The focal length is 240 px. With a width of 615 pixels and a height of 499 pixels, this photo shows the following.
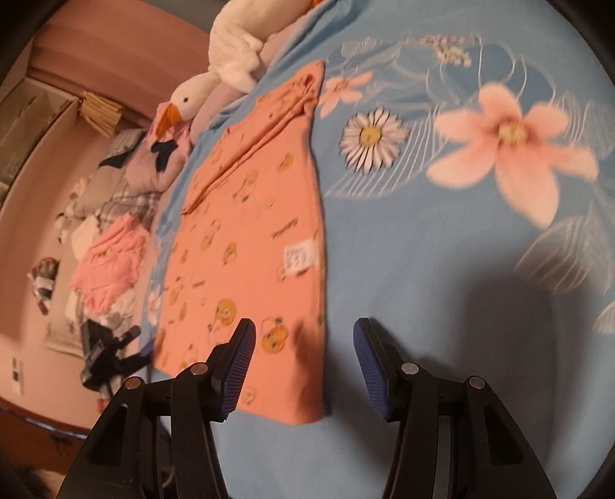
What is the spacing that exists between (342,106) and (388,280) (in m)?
0.186

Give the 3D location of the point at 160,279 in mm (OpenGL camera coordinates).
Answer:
(-325, -37, -457)

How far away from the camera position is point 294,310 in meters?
0.154

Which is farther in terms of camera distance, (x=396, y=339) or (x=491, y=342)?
(x=396, y=339)

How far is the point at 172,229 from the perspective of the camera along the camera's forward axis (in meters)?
0.512

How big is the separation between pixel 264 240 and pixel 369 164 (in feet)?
0.356

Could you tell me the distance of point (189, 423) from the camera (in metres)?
0.047

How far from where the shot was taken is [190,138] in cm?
64.3

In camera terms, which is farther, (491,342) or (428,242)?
(428,242)

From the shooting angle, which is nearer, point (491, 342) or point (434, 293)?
point (491, 342)

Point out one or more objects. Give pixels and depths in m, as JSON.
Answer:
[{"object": "sheet", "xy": [423, 268], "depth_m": 0.106}, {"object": "orange garment", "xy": [246, 245], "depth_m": 0.225}, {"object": "white label", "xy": [298, 256], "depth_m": 0.168}]

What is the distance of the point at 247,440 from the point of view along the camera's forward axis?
5.51 inches

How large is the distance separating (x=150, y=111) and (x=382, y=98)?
1766 mm

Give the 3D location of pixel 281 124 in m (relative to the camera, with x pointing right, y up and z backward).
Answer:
(-0.033, 0.181, -0.269)

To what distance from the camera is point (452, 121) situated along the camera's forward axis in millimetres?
113

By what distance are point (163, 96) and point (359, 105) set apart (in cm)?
162.6

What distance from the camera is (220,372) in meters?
0.073

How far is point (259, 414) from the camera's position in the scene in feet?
0.464
